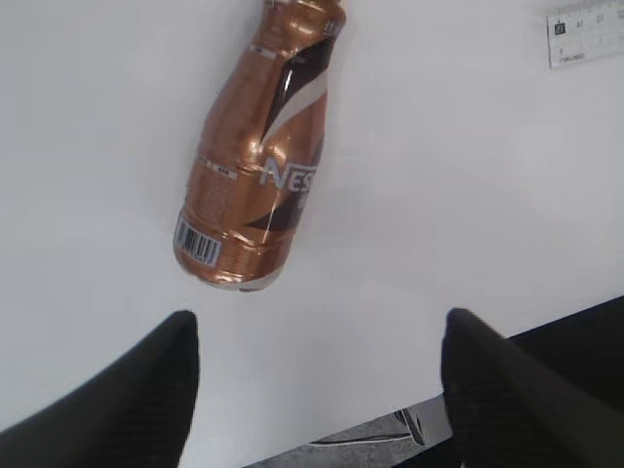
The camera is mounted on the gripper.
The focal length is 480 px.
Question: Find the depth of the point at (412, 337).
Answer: 312 mm

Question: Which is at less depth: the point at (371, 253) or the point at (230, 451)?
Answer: The point at (371, 253)

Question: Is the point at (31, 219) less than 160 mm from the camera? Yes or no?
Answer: No

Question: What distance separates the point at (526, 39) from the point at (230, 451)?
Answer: 317 mm

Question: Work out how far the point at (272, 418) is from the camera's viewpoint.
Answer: 328 mm

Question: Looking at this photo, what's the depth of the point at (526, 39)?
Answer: 251 mm

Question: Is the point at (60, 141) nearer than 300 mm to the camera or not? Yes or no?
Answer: Yes

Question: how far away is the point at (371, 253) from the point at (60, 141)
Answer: 184 mm

